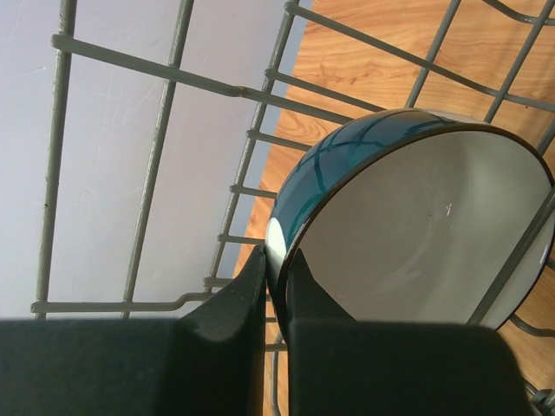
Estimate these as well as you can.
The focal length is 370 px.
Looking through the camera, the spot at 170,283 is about 687 mm away.
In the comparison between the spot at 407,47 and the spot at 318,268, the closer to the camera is the spot at 318,268.
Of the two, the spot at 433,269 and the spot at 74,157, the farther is the spot at 74,157.
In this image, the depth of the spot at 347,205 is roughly 150 mm.
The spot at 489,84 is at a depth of 247 mm.
